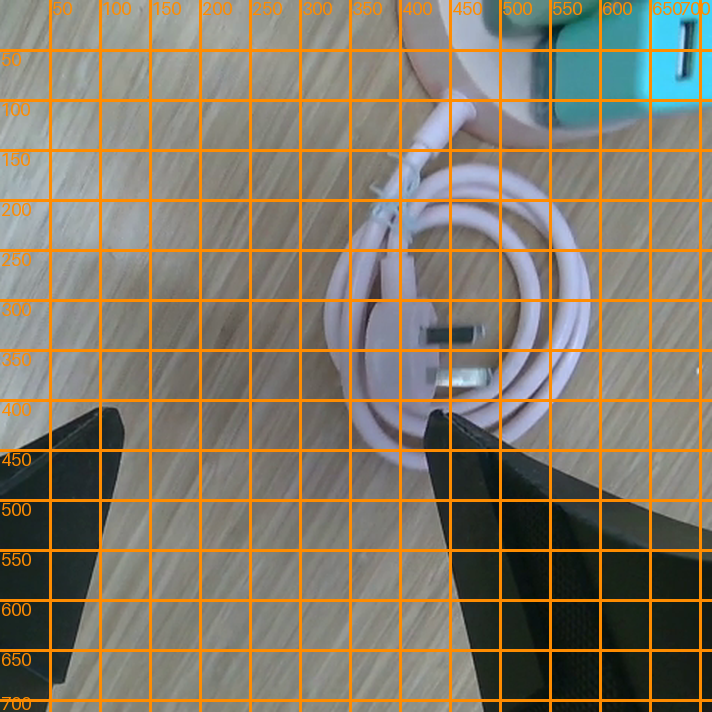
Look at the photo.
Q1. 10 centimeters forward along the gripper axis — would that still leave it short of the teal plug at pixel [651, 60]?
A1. No

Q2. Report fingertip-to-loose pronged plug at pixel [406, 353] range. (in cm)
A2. 5.8 centimeters

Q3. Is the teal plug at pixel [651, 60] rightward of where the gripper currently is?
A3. Yes

